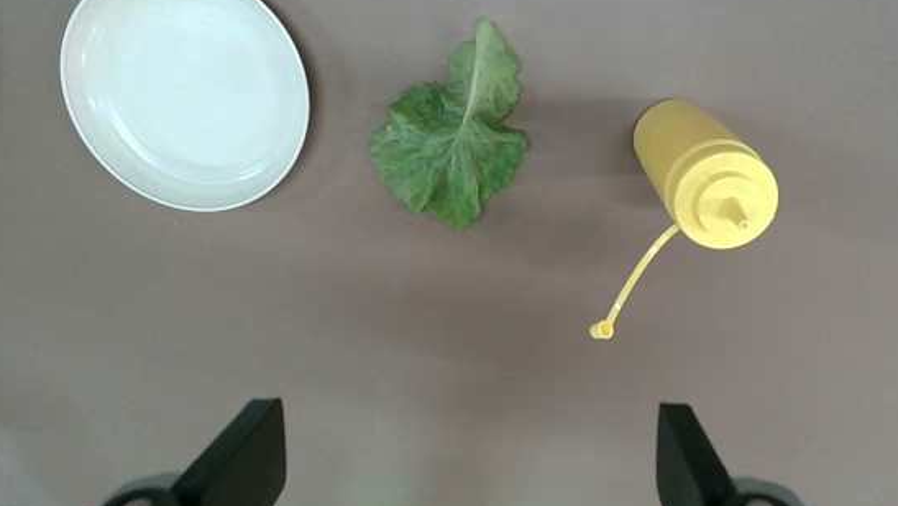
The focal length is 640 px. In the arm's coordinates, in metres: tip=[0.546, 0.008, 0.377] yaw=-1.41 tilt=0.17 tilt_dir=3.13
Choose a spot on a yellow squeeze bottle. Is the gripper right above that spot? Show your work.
Yellow squeeze bottle: pixel (705, 173)
Spot straight below the gripper: (514, 134)
Offset right in the image ≈ 0.115 m
Offset up in the image ≈ 0.007 m, ignoring height (the point only appears below the landing spot because of the viewpoint)
Image right, in the arm's axes = (cos(yaw), sin(yaw)) = (cos(-1.41), sin(-1.41)) = (0.160, -0.987)
Image up, in the arm's axes = (-sin(yaw), cos(yaw)) = (0.987, 0.160)
Move = offset right × image right + offset up × image up = 0.115 × (0.160, -0.987) + 0.007 × (0.987, 0.160) = (0.025, -0.112) m
Target = tip + move = (0.546, 0.008) + (0.025, -0.112) = (0.571, -0.104) m
Length of the move = √(0.025² + (-0.112)²) = 0.115 m
Lined up (within 0.02 m)? 0.115 ≥ 0.02, so no
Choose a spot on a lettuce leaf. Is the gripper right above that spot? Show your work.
Lettuce leaf: pixel (453, 137)
Spot straight below the gripper: (514, 134)
Offset right in the image ≈ -0.049 m
Offset up in the image ≈ 0.000 m
Image right, in the arm's axes = (cos(yaw), sin(yaw)) = (cos(-1.41), sin(-1.41)) = (0.160, -0.987)
Image up, in the arm's axes = (-sin(yaw), cos(yaw)) = (0.987, 0.160)
Move = offset right × image right + offset up × image up = -0.049 × (0.160, -0.987) + 0.000 × (0.987, 0.160) = (-0.008, 0.048) m
Target = tip + move = (0.546, 0.008) + (-0.008, 0.048) = (0.538, 0.056) m
Length of the move = √((-0.008)² + 0.048²) = 0.049 m
Lined up (within 0.02 m)? 0.049 ≥ 0.02, so no
